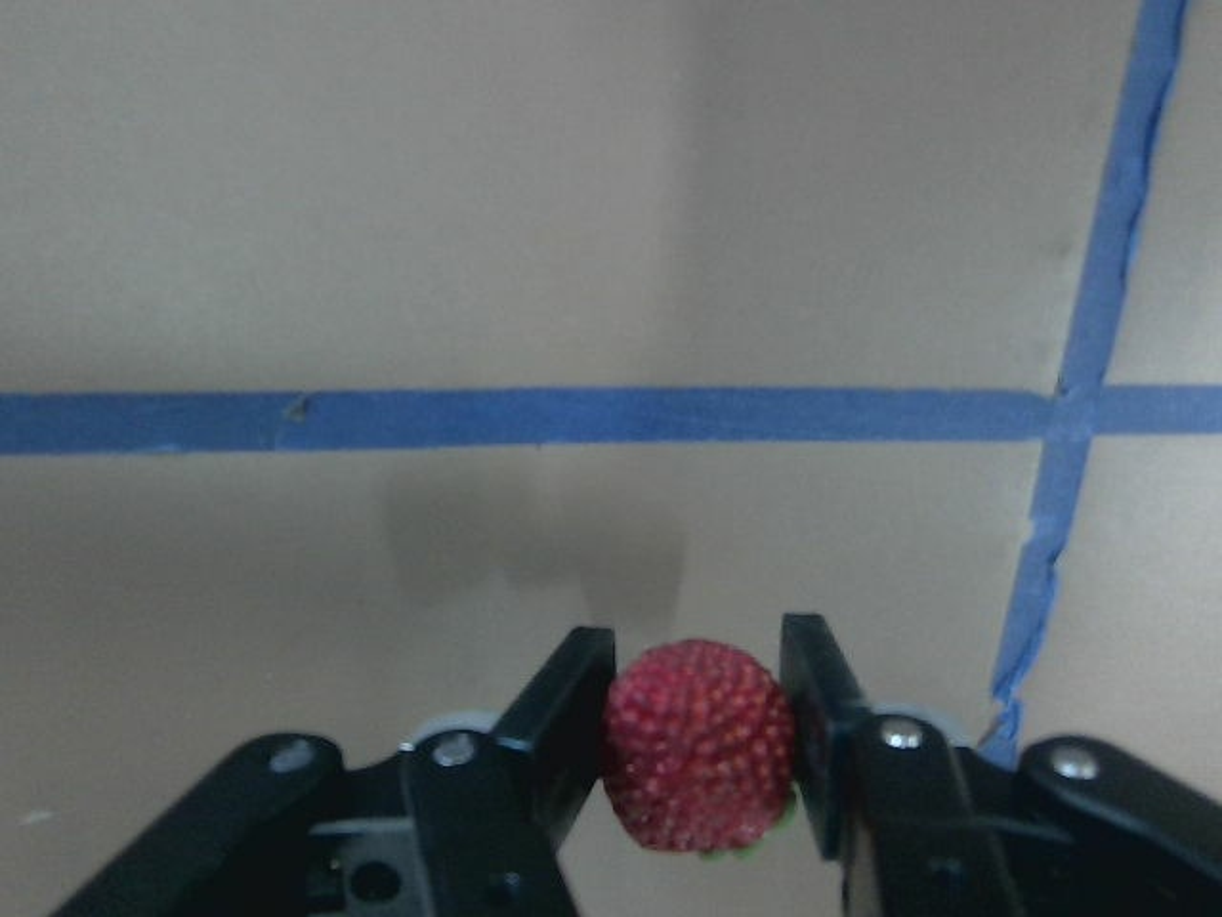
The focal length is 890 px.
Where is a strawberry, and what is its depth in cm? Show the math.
Pixel: (697, 721)
Edge pixels: (698, 640), (698, 851)
Size in pixels = 851 - 640 = 211 px
True size: about 2.9 cm
Distance from the camera = focal length * true size / size in pixels = 890 * 2.9 / 211 = 12.2 cm
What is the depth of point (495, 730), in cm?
11.6
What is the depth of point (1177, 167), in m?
0.15
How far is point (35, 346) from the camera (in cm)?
13.1
